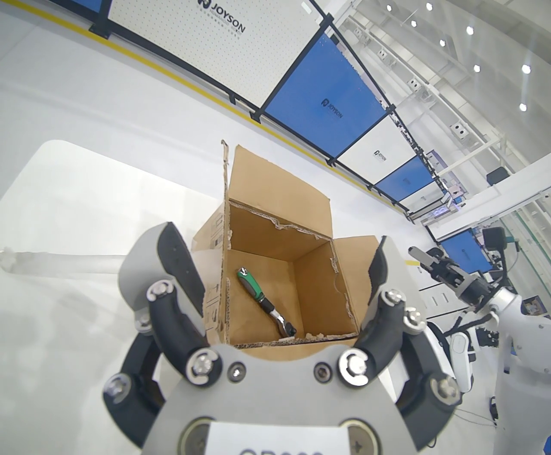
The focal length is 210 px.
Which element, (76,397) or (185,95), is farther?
(185,95)

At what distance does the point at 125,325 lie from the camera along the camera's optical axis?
307mm

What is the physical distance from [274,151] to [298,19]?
45.38 inches

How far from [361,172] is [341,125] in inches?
47.33

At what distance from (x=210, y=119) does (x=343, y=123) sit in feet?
5.780

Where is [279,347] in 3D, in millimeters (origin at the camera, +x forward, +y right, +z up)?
(283, -2, -167)

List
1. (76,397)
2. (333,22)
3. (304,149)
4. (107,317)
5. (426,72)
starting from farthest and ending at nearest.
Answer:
(426,72) > (304,149) > (333,22) > (107,317) > (76,397)

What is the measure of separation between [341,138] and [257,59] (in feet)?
5.044

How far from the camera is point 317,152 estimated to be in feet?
10.421

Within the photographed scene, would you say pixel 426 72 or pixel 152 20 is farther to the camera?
pixel 426 72

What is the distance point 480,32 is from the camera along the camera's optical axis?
13.617ft

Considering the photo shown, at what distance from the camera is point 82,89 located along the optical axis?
3.708 feet

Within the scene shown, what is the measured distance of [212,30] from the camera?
1.635m

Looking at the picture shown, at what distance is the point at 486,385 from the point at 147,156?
5765 mm

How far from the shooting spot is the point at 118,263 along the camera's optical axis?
0.341 meters

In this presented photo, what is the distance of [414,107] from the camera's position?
5.234 metres

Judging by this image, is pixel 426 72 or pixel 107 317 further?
pixel 426 72

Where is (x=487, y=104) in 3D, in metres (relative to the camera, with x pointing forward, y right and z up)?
(5.269, 5.897, 3.514)

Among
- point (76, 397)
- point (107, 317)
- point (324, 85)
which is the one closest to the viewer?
point (76, 397)

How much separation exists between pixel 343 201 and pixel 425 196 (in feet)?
10.368

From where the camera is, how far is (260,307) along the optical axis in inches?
18.73

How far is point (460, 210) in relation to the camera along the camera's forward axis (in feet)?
18.389

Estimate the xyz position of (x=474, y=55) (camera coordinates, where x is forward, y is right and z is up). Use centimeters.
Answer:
(482.4, 519.4, 465.0)
